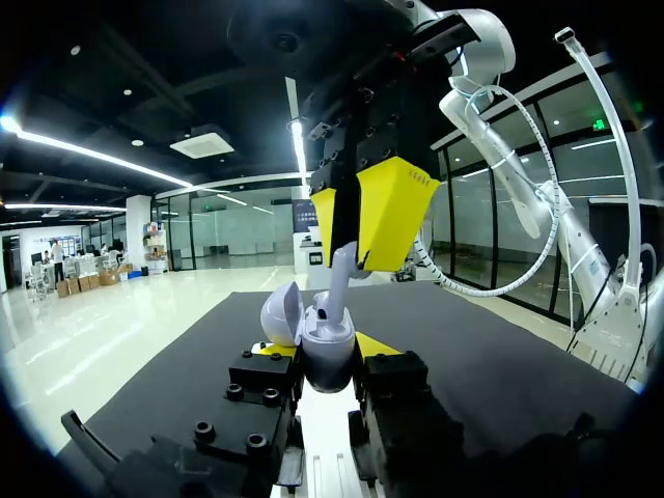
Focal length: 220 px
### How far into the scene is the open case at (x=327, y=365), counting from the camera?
3.5 inches

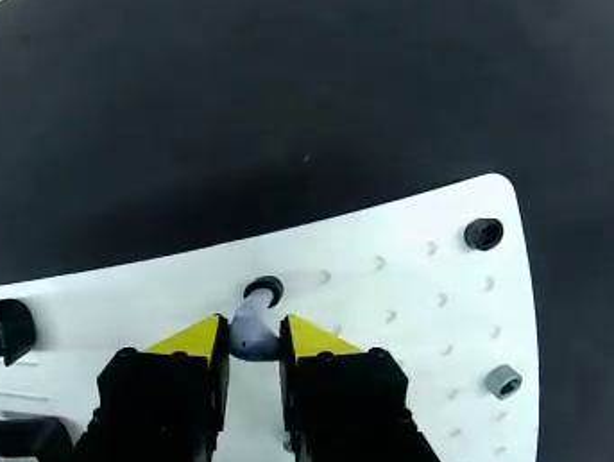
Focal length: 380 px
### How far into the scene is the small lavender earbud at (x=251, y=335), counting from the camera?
4.3 inches

